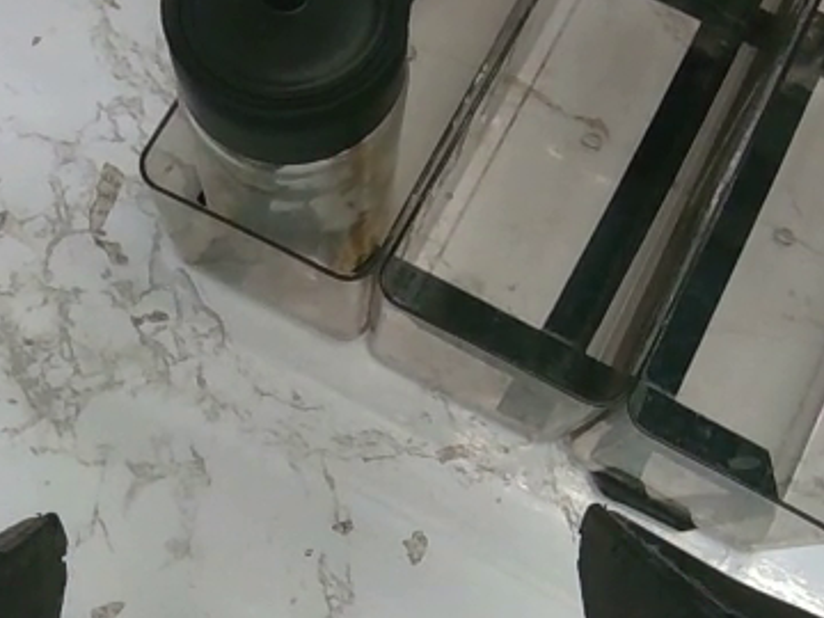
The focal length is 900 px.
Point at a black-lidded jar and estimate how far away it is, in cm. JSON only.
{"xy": [287, 3], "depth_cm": 21.1}
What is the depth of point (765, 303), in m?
0.32
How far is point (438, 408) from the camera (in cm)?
31.2
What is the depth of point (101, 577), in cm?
29.7
